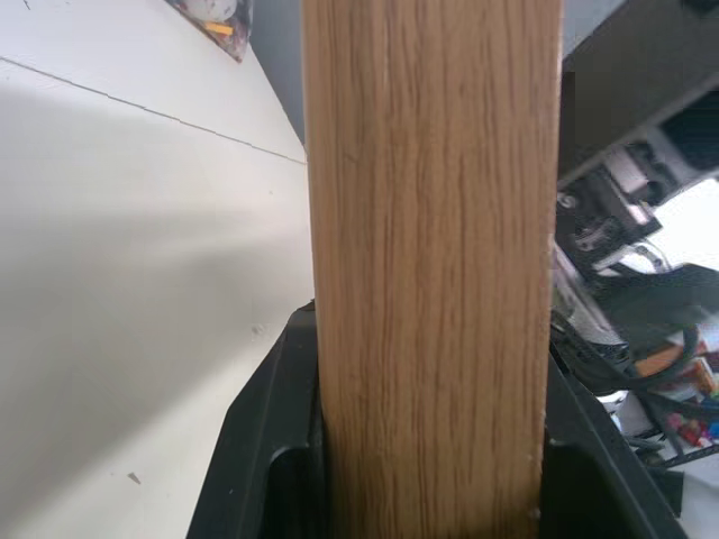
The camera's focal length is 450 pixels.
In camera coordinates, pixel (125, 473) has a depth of 17 centimeters.
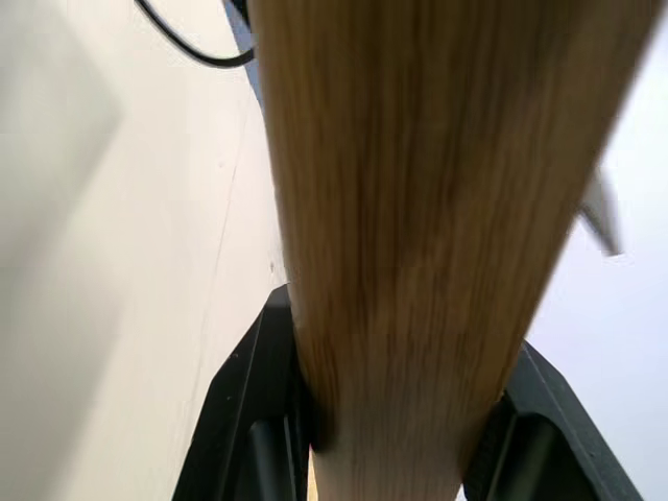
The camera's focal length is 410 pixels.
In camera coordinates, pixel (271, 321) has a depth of 7 centimeters.
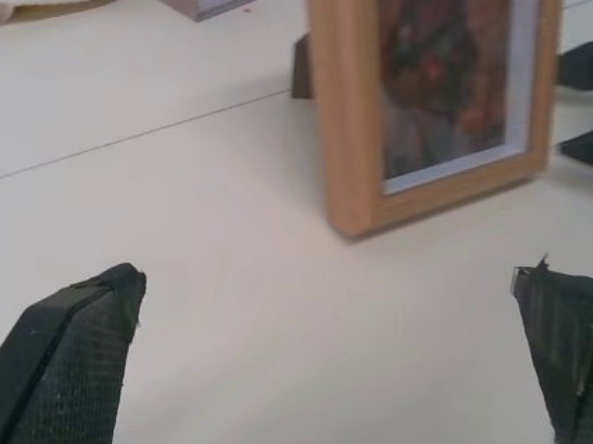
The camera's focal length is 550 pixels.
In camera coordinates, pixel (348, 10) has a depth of 21 centimeters.
